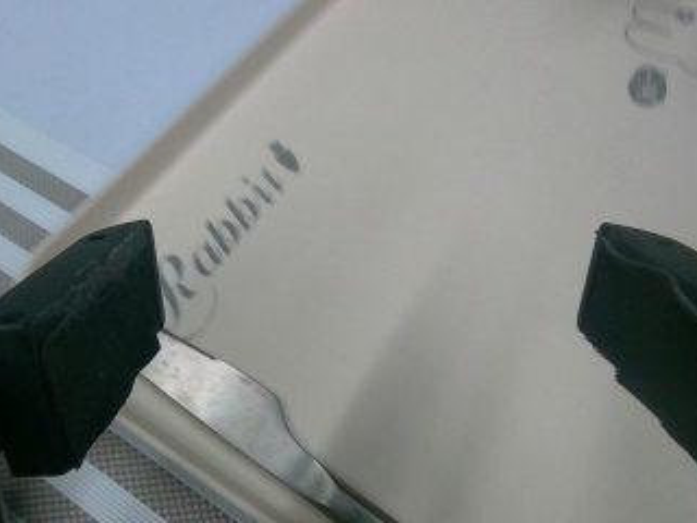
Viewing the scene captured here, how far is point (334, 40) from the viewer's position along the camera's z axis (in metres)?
0.252

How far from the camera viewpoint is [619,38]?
26.6 cm

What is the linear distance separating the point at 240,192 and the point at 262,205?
12 mm

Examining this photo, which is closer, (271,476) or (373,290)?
(271,476)

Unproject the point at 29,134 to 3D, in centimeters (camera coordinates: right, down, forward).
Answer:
(-15.0, -6.0, 21.5)

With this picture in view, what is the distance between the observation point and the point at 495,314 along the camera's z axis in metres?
0.180

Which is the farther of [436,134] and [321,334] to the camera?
[436,134]

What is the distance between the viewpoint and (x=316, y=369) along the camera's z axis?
0.544ft

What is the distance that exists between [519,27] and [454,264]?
163mm

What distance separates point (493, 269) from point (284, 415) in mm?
98

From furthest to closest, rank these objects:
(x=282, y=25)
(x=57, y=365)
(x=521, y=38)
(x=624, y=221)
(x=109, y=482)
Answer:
(x=521, y=38) → (x=282, y=25) → (x=624, y=221) → (x=109, y=482) → (x=57, y=365)

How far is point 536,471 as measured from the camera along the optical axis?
0.154 m

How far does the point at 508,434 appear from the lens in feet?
0.521

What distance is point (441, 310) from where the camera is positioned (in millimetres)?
180

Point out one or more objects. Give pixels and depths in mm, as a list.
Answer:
- flat metal utensil (236, 415): 157 mm

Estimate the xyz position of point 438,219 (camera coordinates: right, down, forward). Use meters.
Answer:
(0.038, -0.018, 0.200)

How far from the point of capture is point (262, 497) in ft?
0.473

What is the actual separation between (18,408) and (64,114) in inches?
8.19
